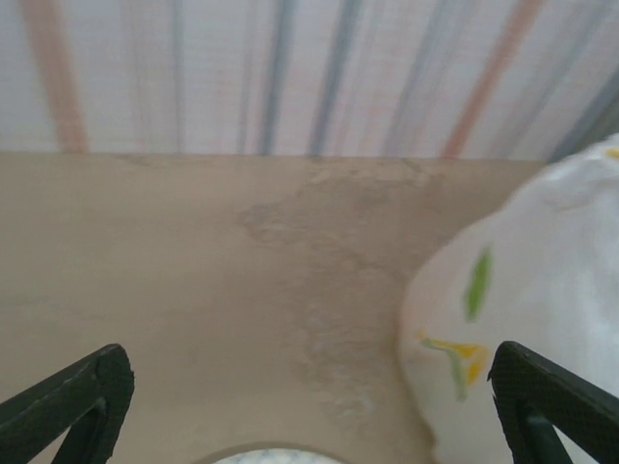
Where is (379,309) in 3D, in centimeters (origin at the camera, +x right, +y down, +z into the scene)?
(8.0, 8.9, 43.6)

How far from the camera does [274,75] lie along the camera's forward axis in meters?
0.518

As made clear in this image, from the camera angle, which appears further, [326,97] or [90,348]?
[326,97]

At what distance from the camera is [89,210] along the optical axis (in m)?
0.452

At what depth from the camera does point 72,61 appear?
17.32 inches

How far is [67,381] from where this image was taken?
0.243 ft

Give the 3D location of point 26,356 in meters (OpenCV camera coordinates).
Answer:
(-0.243, 0.107, 0.323)

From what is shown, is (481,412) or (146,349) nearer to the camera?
(481,412)

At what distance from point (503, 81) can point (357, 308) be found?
47.1cm

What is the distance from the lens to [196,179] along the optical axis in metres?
0.530

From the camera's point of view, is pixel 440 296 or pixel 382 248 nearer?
pixel 440 296

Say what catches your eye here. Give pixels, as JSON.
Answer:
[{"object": "plate", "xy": [275, 456]}]

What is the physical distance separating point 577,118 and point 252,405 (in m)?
0.791

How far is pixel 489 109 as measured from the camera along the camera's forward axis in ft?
2.169

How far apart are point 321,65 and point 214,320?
1.204ft

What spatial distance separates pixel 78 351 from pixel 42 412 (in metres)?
0.319

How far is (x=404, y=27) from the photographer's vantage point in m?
0.519

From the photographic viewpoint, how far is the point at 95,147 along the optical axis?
1.710 ft
